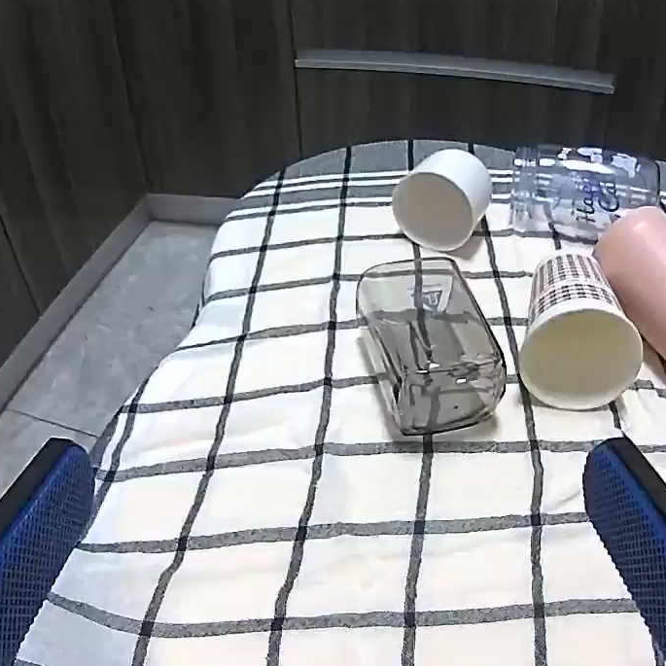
What gripper opening do I need for the white cup at (439, 204)? approx. 2.6 inches
Of the pink cup at (661, 278) and the checked cloth, which sits deeper in the scene? the pink cup
Depth to the white cup at (439, 204), please. approx. 17.7 inches
